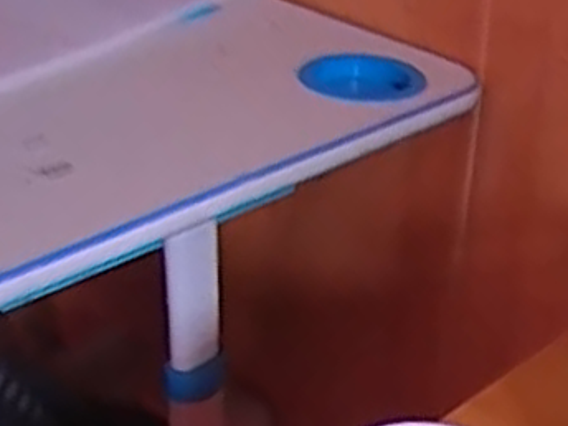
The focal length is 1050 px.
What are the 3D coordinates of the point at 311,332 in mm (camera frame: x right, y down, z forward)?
(30, 133, 1167)

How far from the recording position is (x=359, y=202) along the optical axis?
3.481 ft

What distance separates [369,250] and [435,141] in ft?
0.48

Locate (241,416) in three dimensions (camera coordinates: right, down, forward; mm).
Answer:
(-49, 238, 1234)

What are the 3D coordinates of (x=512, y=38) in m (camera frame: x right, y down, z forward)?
(0.173, -0.132, 0.788)

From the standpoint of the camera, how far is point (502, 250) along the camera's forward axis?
35.32 inches

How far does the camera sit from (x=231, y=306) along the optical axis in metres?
1.15

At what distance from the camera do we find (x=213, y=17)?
869 mm

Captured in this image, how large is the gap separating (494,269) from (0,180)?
414 mm

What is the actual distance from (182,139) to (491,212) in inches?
10.81

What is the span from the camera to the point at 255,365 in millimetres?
1202

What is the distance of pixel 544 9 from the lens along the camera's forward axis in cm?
76.3

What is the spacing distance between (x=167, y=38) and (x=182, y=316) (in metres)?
0.22

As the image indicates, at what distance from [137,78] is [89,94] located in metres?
0.04

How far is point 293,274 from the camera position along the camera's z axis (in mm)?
1127

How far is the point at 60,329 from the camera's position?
4.275 ft

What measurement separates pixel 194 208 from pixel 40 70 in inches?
8.49

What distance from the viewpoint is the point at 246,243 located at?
3.567ft
